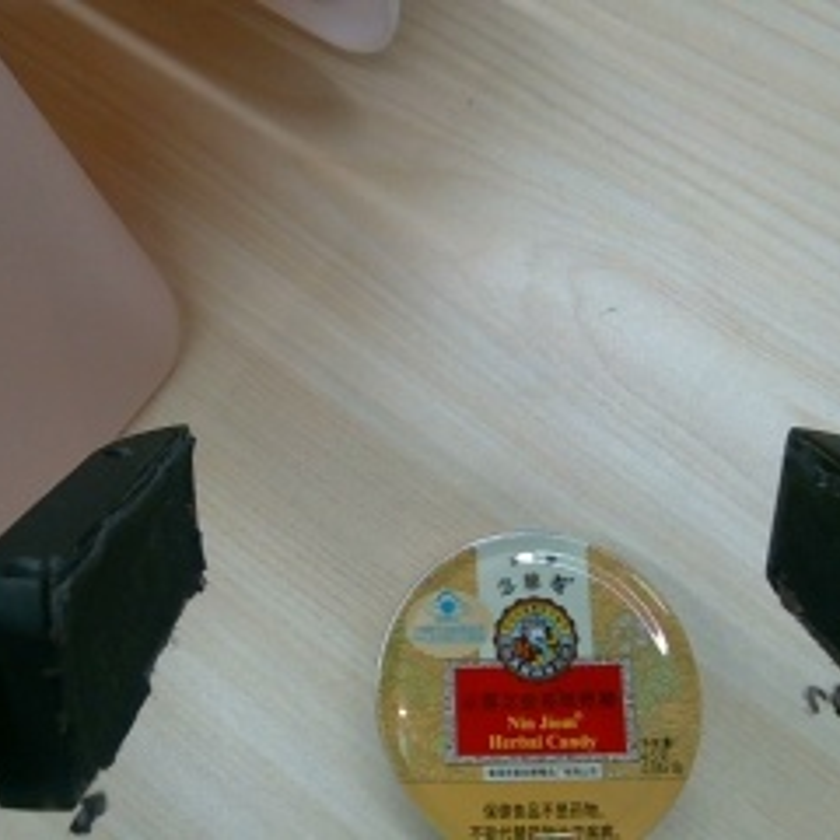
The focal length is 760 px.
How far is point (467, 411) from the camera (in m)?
0.203
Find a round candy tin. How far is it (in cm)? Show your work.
Pixel: (537, 659)
Opposite edges: (379, 686), (698, 686)
Apparent span = 698 - 379 = 319 px
Actual span: about 6.8 cm
Distance = focal length * actual span / apparent span = 760 * 6.8 / 319 = 16.2 cm
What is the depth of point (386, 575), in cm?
19.4
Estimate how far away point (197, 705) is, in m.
0.187
